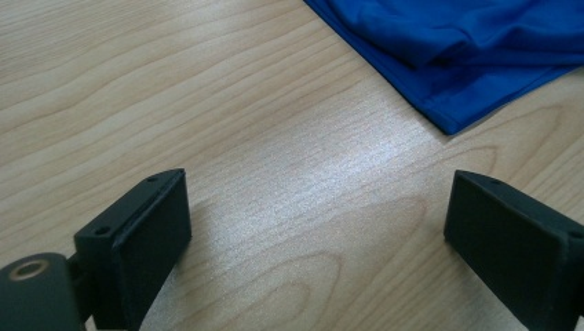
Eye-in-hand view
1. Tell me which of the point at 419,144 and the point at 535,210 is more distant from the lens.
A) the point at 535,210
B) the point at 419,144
B)
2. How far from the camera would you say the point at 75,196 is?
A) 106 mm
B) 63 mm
A)
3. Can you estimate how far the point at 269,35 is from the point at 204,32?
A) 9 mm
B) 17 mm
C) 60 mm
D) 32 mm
D)
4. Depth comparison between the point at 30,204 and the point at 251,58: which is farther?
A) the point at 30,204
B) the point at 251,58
B)
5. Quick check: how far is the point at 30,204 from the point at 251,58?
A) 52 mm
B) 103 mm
B)
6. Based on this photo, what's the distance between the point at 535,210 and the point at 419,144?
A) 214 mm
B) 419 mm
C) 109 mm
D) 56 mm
D)
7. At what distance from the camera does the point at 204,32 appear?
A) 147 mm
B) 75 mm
A)
